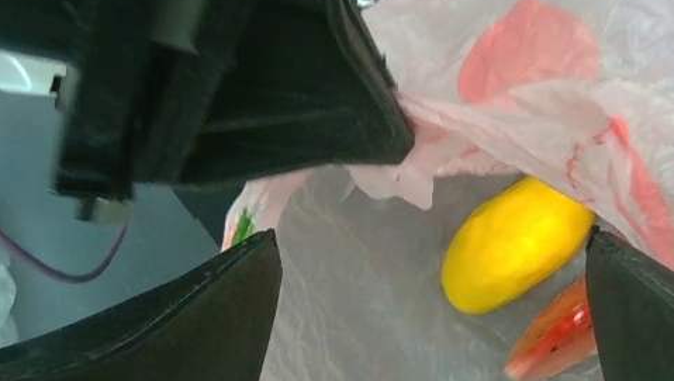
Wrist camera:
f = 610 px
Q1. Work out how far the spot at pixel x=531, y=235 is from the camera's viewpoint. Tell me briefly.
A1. I'd estimate 28 cm.

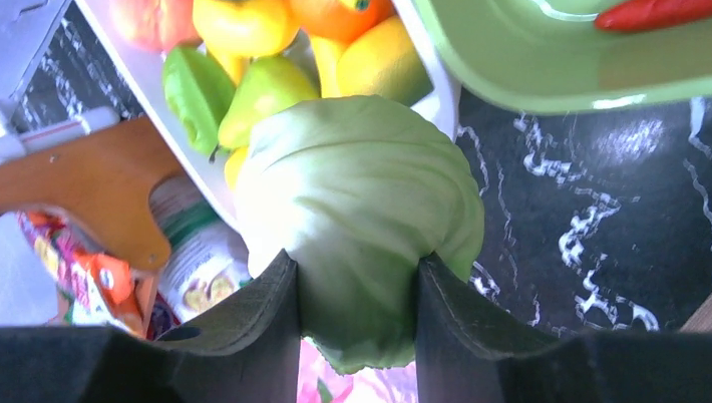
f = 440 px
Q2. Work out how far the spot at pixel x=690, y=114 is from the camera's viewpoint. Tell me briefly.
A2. I'd estimate 25 cm.

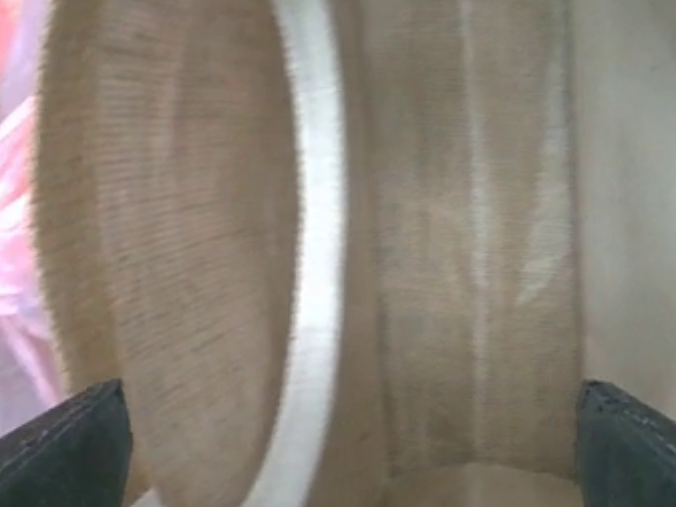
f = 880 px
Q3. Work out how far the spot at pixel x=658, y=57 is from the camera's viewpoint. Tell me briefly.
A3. I'd estimate 34 cm.

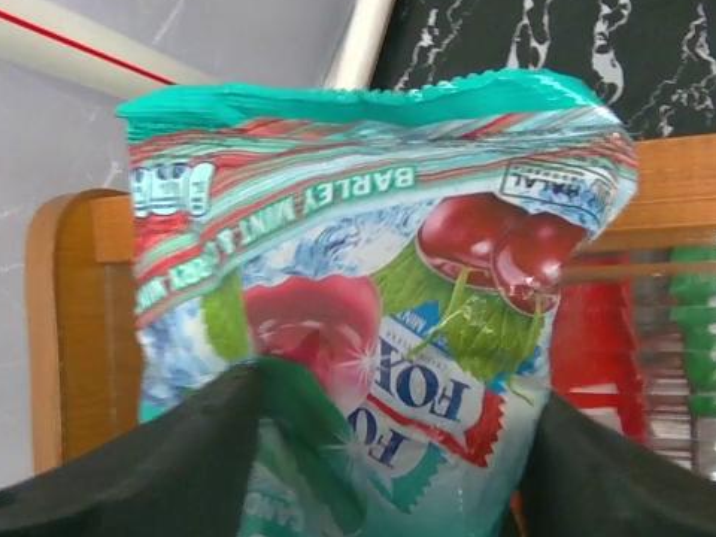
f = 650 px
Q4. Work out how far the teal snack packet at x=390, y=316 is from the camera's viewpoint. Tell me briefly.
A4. I'd estimate 12 cm.

